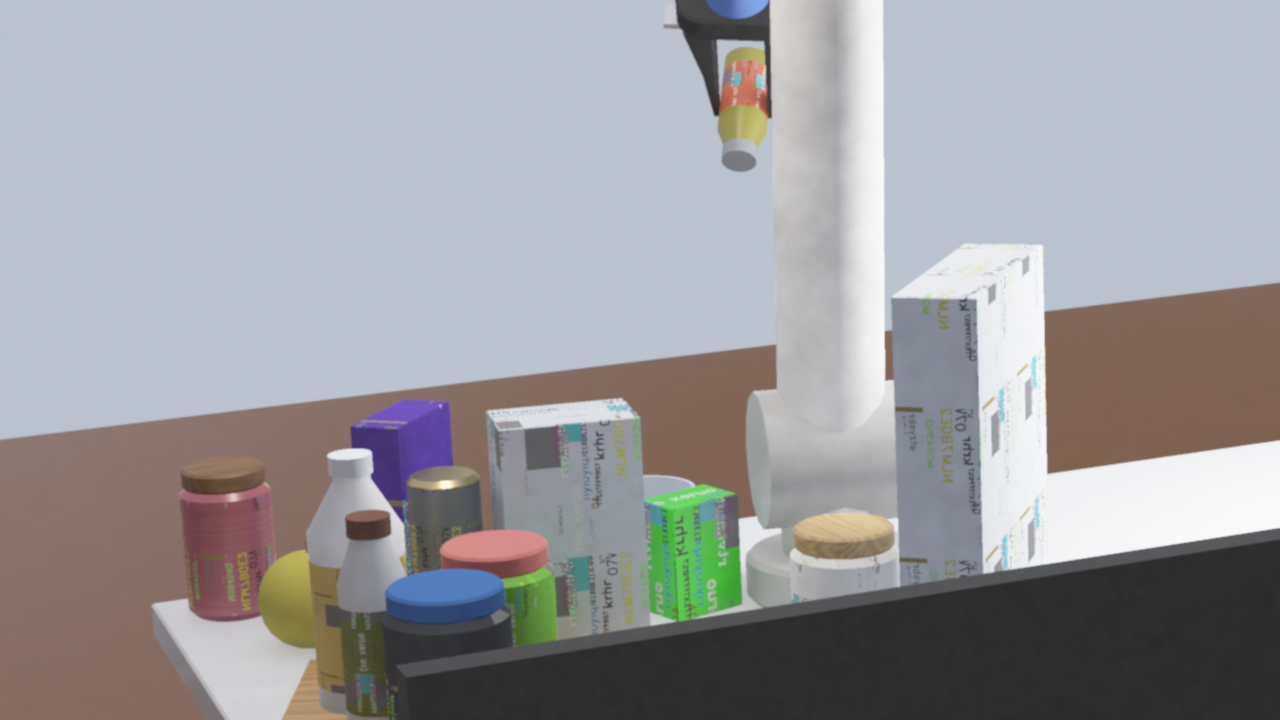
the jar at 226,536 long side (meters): 0.13
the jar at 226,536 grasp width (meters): 0.07
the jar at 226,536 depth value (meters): 2.05
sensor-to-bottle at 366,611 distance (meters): 1.77
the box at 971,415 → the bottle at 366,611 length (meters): 0.42
